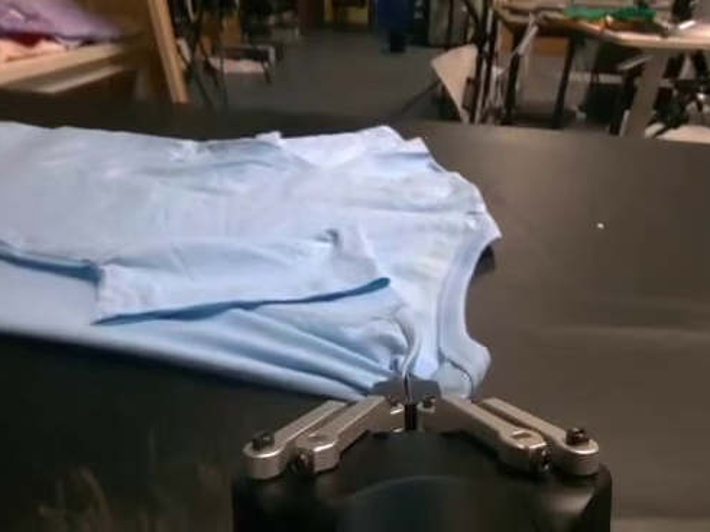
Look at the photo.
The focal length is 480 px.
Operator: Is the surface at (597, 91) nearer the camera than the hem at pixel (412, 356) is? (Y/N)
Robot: N
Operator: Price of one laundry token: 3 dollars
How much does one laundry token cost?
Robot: One laundry token costs 3 dollars.
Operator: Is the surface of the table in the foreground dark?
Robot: Yes, it is dark.
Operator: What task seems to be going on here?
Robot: A robot gripper seems to be folding or straightening a piece of clothing.
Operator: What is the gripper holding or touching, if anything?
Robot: The gripper's tips are at the edge of a light blue shirt, near its collar.
